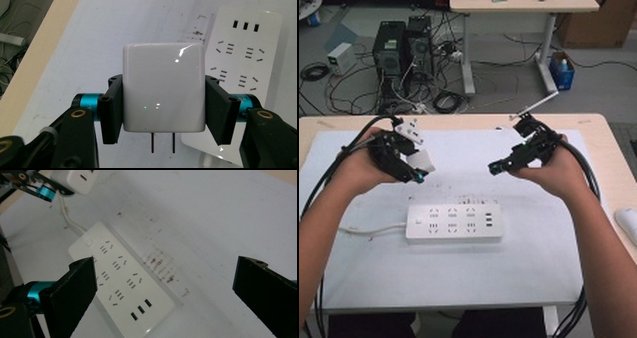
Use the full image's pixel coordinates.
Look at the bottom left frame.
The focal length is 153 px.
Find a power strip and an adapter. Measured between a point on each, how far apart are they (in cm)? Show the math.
Power strip: at (120, 291), depth: about 23.9 cm
Adapter: at (75, 178), depth: about 16.0 cm
Difference across the image: about 14.3 cm
Depth difference = 23.9 - 16.0 = 7.9 cm
Total distance = sqrt(difference across the image^2 + depth difference^2) = sqrt(14.3^2 + 7.9^2) = 16.3 cm
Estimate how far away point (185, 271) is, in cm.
25.3
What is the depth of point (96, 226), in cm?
29.7
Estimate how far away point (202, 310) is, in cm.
22.7
